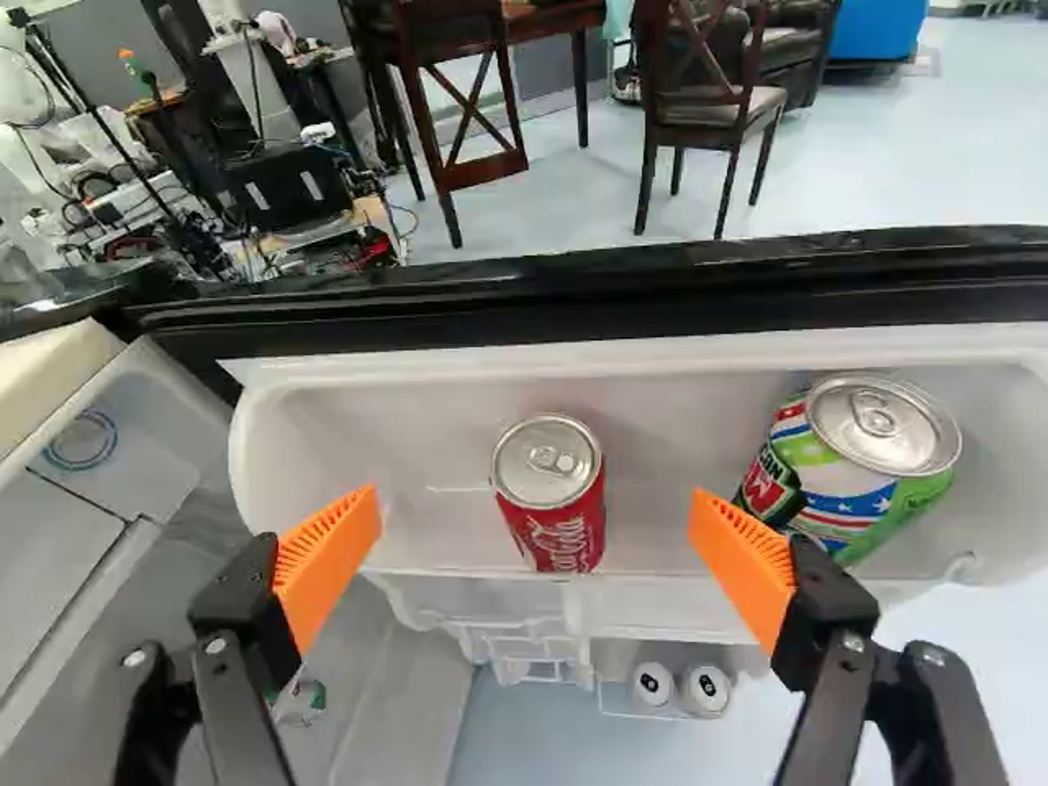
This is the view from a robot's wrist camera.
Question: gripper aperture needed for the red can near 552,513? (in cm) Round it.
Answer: Approx. 5 cm.

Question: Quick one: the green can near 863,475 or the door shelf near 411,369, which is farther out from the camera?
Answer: The door shelf.

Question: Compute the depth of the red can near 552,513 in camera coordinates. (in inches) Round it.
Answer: Approx. 7 in.

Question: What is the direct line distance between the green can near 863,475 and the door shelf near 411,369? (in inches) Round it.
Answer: Approx. 8 in.

